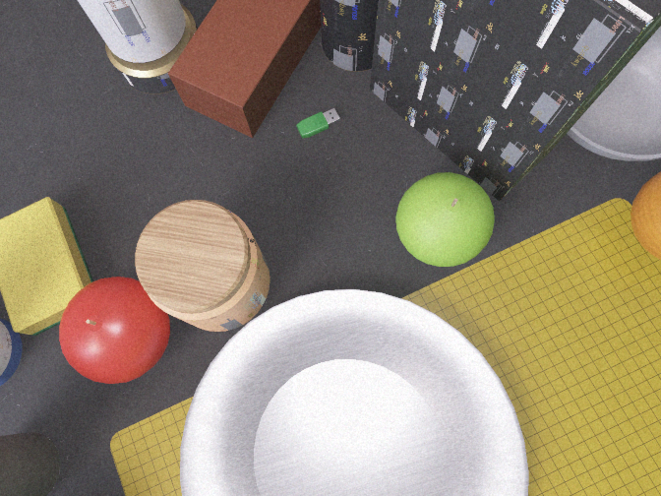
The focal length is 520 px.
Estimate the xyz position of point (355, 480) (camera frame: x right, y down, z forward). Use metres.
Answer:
(0.018, 0.171, 0.389)

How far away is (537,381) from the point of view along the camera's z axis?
411 mm

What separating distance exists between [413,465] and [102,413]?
0.245 meters

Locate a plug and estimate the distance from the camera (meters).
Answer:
[318, 123], 0.464 meters

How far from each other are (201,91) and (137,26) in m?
0.069

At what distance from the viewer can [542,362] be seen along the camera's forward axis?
1.360 ft

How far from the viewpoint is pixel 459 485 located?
0.385 meters

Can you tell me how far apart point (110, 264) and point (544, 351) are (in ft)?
1.181

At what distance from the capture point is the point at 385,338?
410 mm

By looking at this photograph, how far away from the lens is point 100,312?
0.356m

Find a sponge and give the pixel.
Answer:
[36, 265]

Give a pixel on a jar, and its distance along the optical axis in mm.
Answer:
(203, 266), 340 mm

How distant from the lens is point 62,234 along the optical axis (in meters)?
0.418

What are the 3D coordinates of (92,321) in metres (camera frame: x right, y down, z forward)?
(-0.163, 0.050, 0.348)

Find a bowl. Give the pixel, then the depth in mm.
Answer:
[654, 101], 467 mm

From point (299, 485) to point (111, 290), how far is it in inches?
7.83

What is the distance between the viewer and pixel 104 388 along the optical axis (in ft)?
1.356

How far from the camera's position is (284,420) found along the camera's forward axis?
40.1 centimetres
